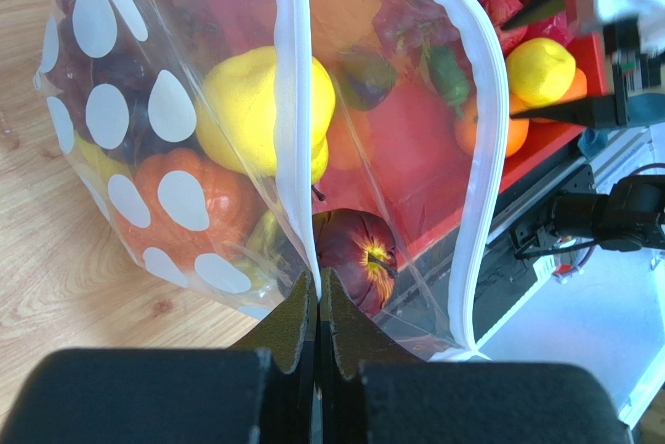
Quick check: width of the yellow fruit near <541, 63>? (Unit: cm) About 6.8 cm
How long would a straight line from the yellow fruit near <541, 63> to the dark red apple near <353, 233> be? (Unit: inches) About 13.2 in
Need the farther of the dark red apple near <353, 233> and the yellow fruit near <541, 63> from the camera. The yellow fruit
